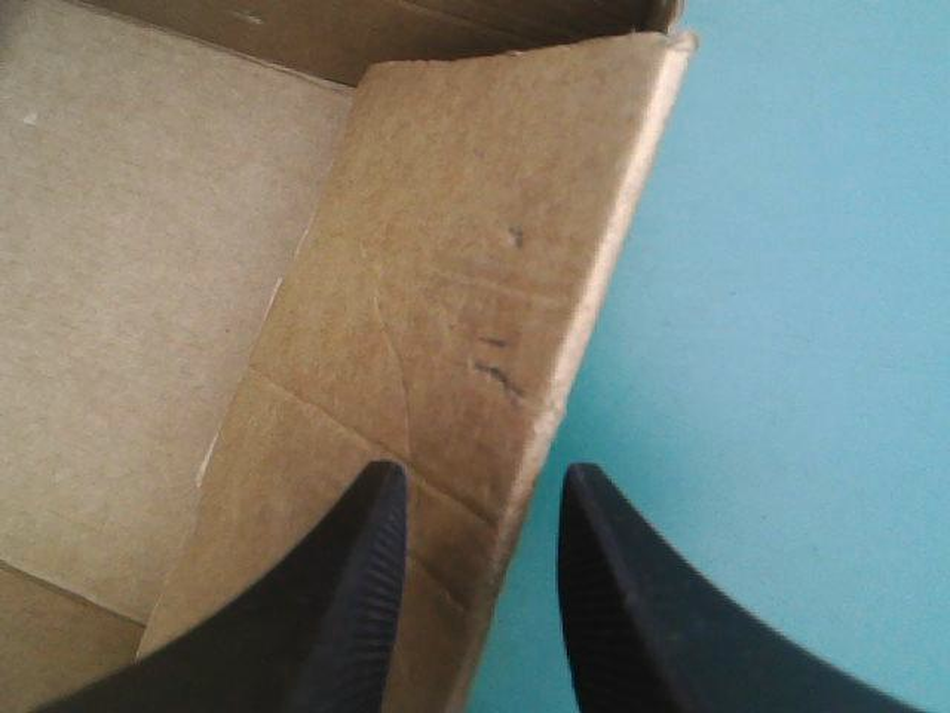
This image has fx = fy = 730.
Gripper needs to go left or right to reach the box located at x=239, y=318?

Left.

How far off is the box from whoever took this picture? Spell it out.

Twenty-three centimetres.

